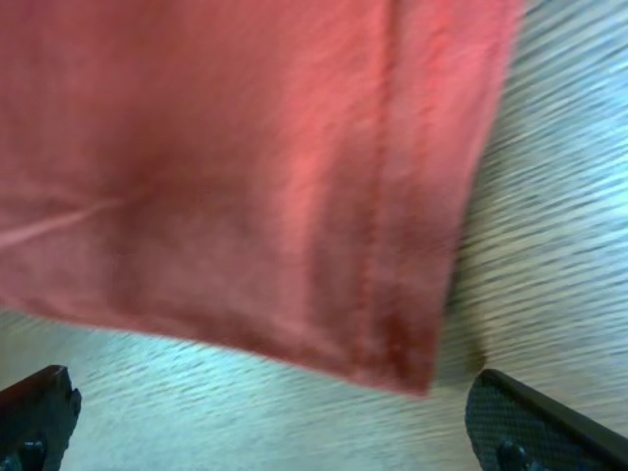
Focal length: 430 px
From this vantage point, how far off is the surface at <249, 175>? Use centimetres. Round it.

approximately 8 centimetres

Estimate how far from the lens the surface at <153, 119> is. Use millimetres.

approximately 76 millimetres

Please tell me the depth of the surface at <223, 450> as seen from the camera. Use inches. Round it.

approximately 5 inches

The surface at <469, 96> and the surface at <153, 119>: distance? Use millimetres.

approximately 54 millimetres

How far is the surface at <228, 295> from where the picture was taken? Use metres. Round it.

approximately 0.10 metres

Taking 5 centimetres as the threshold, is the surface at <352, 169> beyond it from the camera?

yep

